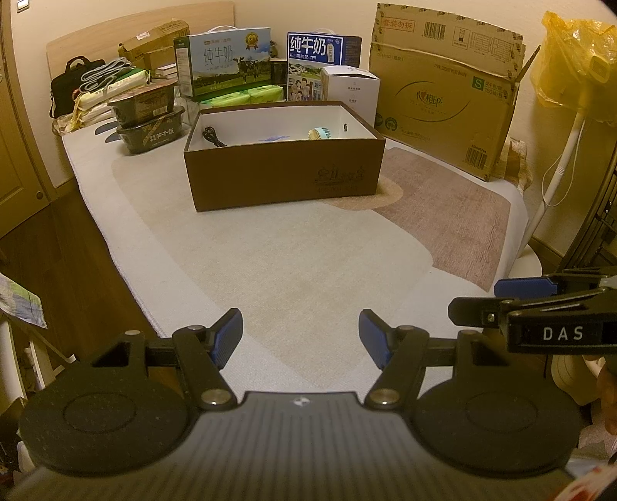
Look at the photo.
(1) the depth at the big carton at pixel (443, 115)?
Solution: Relative to the camera, the big carton at pixel (443, 115) sits at a depth of 24.3 inches.
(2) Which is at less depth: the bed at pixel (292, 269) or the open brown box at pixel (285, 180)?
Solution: Of the bed at pixel (292, 269) and the open brown box at pixel (285, 180), nearest the camera position is the bed.
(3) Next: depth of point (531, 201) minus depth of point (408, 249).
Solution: Subtracting the depth of point (408, 249) from that of point (531, 201) gives 22.6 inches.
